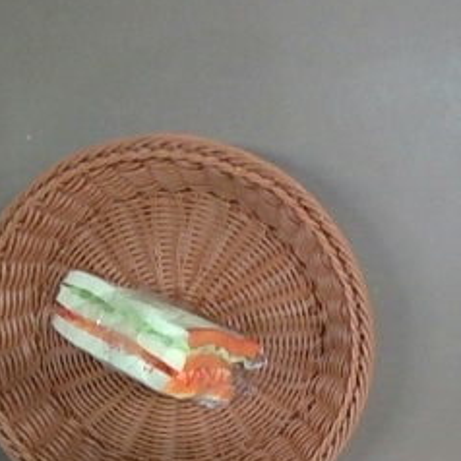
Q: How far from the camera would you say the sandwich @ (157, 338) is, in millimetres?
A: ~477 mm.
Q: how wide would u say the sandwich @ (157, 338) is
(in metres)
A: ~0.056 m.
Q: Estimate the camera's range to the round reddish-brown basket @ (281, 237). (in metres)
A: ~0.565 m.
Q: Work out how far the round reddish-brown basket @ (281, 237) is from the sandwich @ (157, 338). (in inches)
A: ~5.4 in.
